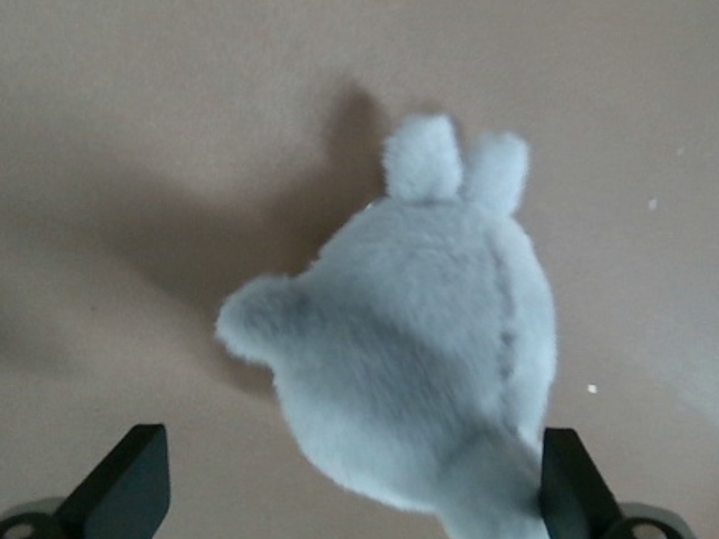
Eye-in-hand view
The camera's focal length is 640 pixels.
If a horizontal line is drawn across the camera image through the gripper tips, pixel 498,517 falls below it.
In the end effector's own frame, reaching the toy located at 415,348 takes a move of 15 millimeters to the right, 32 millimeters up and 4 millimeters back.
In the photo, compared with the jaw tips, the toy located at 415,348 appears higher.
